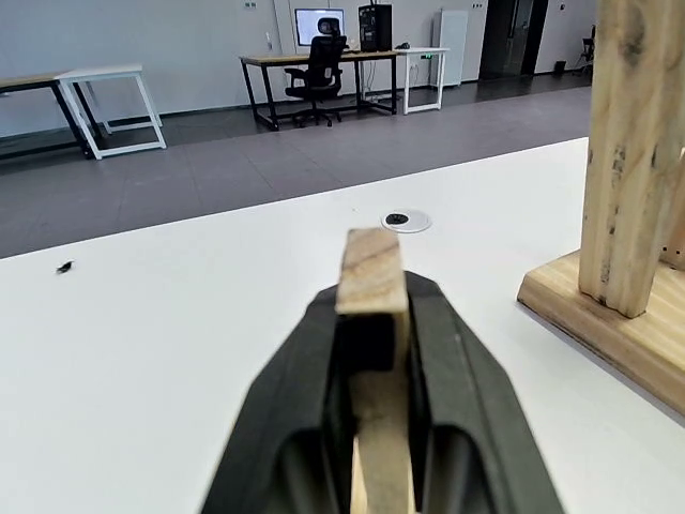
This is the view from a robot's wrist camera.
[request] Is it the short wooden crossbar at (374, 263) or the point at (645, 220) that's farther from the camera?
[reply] The point at (645, 220).
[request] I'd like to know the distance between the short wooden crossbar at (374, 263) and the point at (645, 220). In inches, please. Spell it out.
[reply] Six inches.
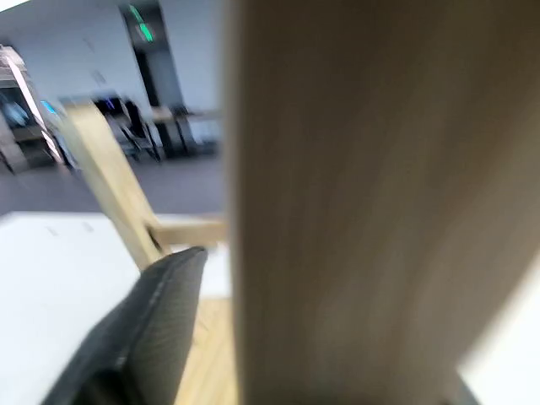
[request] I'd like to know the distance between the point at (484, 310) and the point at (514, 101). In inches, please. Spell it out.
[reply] Two inches.
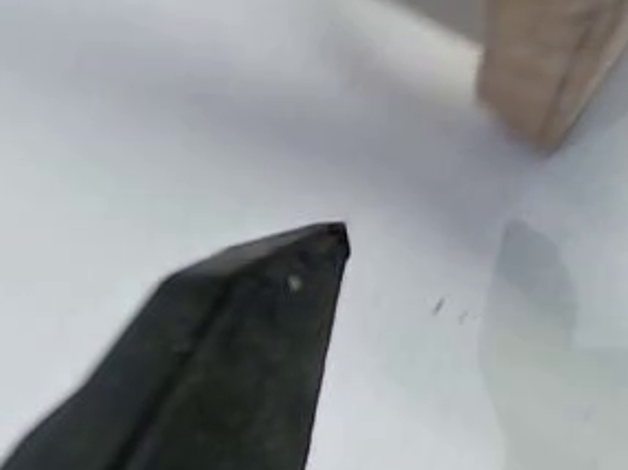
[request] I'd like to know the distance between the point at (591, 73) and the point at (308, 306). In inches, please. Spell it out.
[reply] Three inches.
